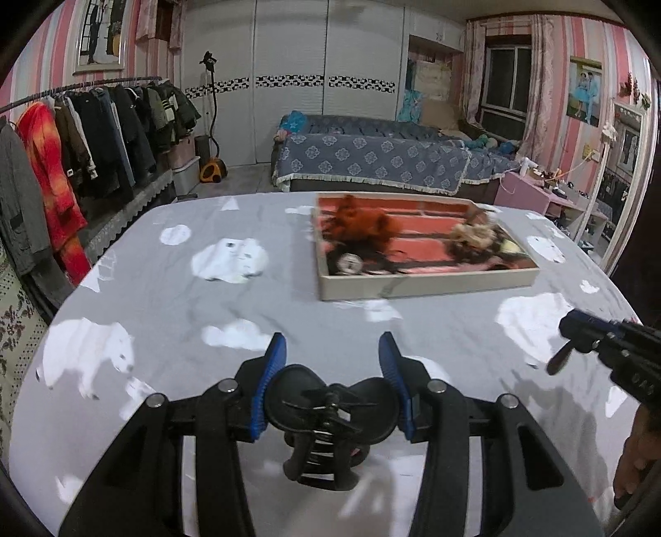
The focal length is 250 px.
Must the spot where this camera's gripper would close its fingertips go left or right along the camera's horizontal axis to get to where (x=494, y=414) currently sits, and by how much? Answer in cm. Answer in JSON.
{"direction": "right", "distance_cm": 5.4}

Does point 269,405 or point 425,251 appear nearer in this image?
point 269,405

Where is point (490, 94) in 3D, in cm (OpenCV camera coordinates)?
(217.7, -241.1, 232.9)

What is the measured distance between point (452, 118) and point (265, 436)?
404.2cm

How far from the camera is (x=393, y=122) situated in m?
2.831

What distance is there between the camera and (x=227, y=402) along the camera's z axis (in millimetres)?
67

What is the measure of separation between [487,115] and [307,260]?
3.724 metres

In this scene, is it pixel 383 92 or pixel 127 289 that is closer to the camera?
pixel 127 289

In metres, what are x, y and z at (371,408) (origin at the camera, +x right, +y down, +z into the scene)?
(0.014, 0.049, 0.081)

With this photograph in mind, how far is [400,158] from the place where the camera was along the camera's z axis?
4.766 ft

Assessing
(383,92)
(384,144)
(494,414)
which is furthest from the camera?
(383,92)

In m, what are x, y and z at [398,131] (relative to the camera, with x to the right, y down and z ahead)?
(0.824, -1.704, 2.698)

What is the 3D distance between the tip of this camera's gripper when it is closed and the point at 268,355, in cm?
4.2

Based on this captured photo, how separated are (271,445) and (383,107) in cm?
370.2

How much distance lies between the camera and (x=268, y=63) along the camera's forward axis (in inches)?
92.44

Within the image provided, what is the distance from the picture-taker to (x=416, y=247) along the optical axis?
36.9 cm

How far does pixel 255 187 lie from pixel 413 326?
261.4 cm

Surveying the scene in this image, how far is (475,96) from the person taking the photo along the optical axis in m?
2.356

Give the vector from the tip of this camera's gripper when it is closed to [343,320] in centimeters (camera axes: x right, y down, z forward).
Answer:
(1.3, 1.6, 12.9)

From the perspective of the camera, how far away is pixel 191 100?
242.9cm

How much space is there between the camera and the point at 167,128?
1.501 metres

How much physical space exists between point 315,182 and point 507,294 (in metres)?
1.361

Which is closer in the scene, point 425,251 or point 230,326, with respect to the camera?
point 230,326

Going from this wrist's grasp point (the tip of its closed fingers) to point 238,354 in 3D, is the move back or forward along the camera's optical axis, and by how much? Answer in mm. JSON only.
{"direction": "forward", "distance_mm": 87}

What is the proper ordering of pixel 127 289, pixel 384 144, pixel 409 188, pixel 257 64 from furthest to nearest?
pixel 257 64, pixel 409 188, pixel 384 144, pixel 127 289

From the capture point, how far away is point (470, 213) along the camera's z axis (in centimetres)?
47.1

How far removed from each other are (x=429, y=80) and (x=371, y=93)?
0.956 metres
